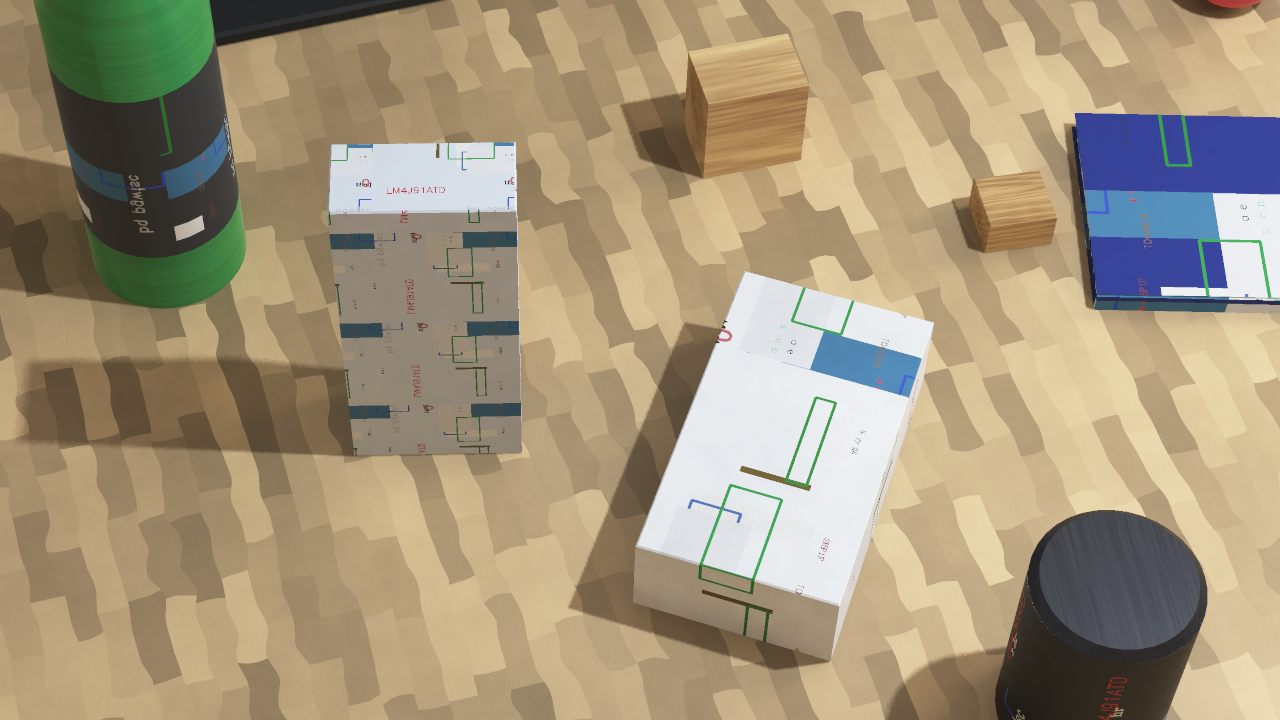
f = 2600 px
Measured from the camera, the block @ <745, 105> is 1.299 metres away.
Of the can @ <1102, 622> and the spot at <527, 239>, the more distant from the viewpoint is the spot at <527, 239>.
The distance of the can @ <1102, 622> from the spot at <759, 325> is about 0.243 metres.
